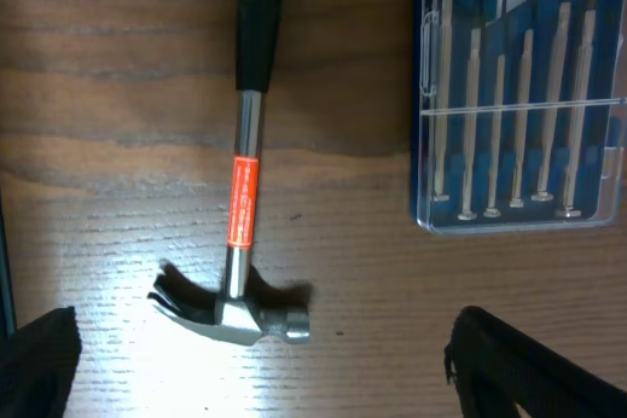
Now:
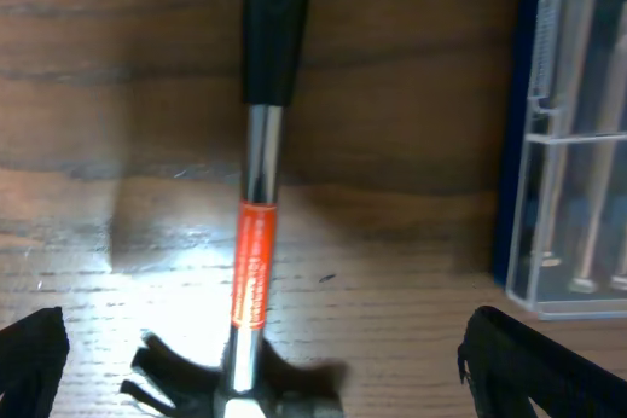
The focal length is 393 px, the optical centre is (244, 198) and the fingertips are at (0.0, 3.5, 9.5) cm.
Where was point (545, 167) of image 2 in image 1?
[430, 132]
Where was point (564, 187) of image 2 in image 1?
[447, 146]
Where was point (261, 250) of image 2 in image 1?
[248, 190]
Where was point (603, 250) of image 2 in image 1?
[477, 190]
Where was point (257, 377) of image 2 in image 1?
[246, 288]
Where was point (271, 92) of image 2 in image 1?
[255, 81]
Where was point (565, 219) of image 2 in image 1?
[450, 168]
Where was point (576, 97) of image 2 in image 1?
[449, 86]
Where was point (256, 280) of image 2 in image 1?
[245, 211]
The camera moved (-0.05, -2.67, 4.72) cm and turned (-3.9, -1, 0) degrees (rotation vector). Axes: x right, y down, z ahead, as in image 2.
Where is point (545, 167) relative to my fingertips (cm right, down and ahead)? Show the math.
In image 1: (430, 132)
Lens distortion: small
Without the rotation = (430, 132) rotated by (3.9, 1, 0) degrees = (441, 103)
Shift in x = 441 − 545 = -104 px
Pixels from centre = 441 − 244 = 197 px
Depth = (focal length × move right − pixels from centre × move ahead) / shift = (393 × (-0.05) − 197 × 4.72) / (-104) = (-19.65 − 929.84) / (-104) = -949.49 / (-104) = 9.1 cm
Right of the camera = (x − centre x) × depth / focal length = (545 − 244) × 9.1 / 393 = 7.0 cm
Down from the camera = (y − centre y) × depth / focal length = (167 − 198) × 9.1 / 393 = -0.7 cm
Offset = (right, down, depth) − fingertips = (7.0, -0.7, 9.1) − (0.0, 3.5, 9.5) = (7.0, -4.2, -0.4) cm
Is that point where the fingertips would close? no
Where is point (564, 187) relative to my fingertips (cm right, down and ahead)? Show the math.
In image 1: (447, 146)
Lens distortion: small
Without the rotation = (447, 146) rotated by (3.9, 1, 0) degrees = (458, 118)
Shift in x = 458 − 564 = -106 px
Pixels from centre = 458 − 244 = 214 px
Depth = (focal length × move right − pixels from centre × move ahead) / shift = (393 × (-0.05) − 214 × 4.72) / (-106) = (-19.65 − 1010.08) / (-106) = -1029.73 / (-106) = 9.7 cm
Right of the camera = (x − centre x) × depth / focal length = (564 − 244) × 9.7 / 393 = 7.9 cm
Down from the camera = (y − centre y) × depth / focal length = (187 − 198) × 9.7 / 393 = -0.3 cm
Offset = (right, down, depth) − fingertips = (7.9, -0.3, 9.7) − (0.0, 3.5, 9.5) = (7.9, -3.8, 0.2) cm
Is that point where the fingertips would close? no
